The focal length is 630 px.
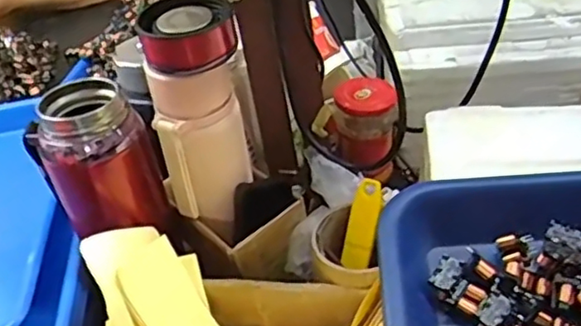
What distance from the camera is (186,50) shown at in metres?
0.463

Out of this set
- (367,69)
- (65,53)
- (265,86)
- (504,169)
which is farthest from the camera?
(65,53)

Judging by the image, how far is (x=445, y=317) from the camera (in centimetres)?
36.2

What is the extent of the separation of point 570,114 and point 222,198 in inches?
11.89

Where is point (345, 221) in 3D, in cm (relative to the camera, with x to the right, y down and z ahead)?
(4.7, 5.0, 54.3)

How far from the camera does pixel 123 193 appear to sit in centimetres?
52.6

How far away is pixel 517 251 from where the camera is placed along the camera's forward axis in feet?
1.213

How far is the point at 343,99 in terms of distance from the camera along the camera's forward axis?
2.160ft

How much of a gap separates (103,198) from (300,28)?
215 millimetres

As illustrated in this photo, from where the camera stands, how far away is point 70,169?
0.496 meters

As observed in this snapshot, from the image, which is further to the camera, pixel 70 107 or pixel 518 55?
pixel 518 55

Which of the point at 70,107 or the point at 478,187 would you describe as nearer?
the point at 478,187

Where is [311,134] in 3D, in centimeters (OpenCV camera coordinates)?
(2.0, -2.8, 61.1)

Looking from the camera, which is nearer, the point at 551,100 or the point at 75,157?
the point at 75,157

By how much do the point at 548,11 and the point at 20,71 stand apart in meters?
0.765

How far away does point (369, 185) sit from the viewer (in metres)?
0.535

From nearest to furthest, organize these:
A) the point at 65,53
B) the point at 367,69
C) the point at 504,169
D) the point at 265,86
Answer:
the point at 504,169 < the point at 265,86 < the point at 367,69 < the point at 65,53

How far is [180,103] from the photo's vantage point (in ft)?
1.652

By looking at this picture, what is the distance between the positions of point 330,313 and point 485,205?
0.187m

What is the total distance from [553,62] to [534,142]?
0.201 meters

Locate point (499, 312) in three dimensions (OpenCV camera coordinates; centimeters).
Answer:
(11.7, 8.4, 34.4)

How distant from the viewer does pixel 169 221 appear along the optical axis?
568mm

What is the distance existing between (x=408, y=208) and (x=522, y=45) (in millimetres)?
343
